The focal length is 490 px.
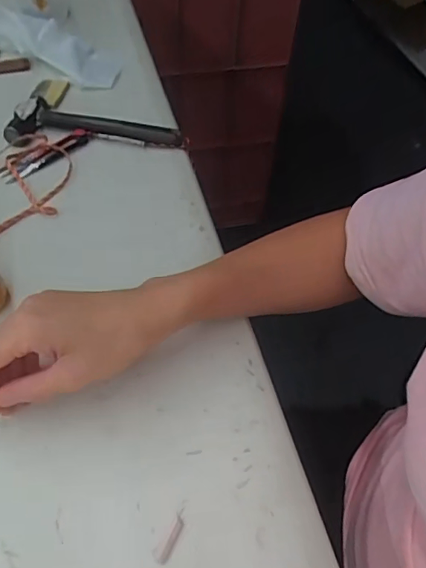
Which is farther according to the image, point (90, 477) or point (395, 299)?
point (395, 299)

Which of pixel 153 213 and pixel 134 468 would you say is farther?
pixel 153 213

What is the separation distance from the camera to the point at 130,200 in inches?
20.13

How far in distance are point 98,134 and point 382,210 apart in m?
0.345

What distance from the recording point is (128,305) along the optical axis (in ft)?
1.136

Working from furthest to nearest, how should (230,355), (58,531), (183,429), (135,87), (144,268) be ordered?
1. (135,87)
2. (144,268)
3. (230,355)
4. (183,429)
5. (58,531)

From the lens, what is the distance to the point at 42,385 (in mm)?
331

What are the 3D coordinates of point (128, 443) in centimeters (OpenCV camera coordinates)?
(-6.1, 11.5, 34.9)

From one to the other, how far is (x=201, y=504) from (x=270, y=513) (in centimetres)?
4.7

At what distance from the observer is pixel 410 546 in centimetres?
35.7

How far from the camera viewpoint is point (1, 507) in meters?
0.323

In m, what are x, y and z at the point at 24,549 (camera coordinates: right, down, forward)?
(-0.122, 0.172, 0.310)

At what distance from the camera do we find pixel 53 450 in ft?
1.126

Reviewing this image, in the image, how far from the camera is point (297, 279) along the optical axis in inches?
15.68

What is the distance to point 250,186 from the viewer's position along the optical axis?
1.491 meters

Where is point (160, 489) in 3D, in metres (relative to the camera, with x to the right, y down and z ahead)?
(-0.036, 0.142, 0.333)

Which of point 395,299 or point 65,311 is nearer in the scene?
point 65,311

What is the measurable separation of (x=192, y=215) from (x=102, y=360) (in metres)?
0.209

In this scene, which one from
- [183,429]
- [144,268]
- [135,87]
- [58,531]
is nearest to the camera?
[58,531]

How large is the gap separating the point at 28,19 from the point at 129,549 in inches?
25.92

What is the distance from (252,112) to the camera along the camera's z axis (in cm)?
131.0

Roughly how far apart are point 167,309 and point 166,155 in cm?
26.5

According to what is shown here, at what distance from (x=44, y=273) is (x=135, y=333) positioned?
0.182 meters
